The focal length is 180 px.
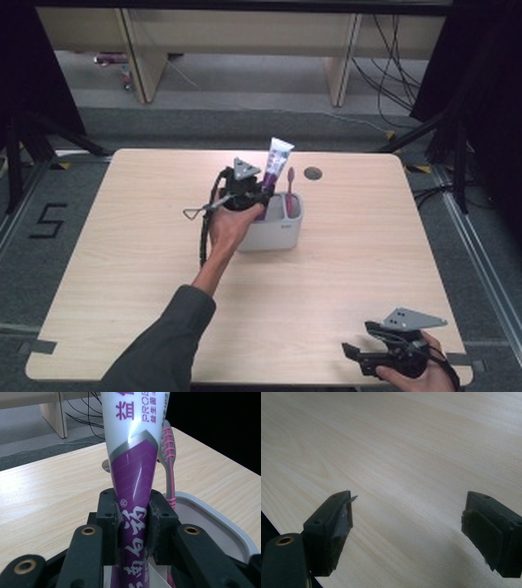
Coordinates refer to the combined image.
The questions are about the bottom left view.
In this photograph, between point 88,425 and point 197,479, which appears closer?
point 197,479

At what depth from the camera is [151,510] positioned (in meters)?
0.09

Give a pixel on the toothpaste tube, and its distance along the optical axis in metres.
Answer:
(134, 466), 0.084 metres

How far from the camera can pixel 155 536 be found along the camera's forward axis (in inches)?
3.09

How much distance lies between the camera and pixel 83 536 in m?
0.07

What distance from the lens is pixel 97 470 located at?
1.106 feet

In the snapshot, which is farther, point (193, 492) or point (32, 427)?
point (32, 427)

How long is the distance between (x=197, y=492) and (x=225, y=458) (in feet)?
0.53

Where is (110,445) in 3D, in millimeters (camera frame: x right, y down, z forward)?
(-10, -22, 87)

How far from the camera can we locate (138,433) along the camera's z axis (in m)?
0.08

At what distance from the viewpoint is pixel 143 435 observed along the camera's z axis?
83 mm

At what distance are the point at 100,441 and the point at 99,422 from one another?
13.99 inches

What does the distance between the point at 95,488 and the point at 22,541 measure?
5.34 inches

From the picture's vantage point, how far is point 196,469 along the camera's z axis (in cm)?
38.3

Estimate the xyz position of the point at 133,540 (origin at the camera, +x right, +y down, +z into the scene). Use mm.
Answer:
(1, 24, 86)

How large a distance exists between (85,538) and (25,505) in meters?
0.24

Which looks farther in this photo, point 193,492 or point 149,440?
point 193,492

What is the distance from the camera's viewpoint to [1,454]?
50.88 inches
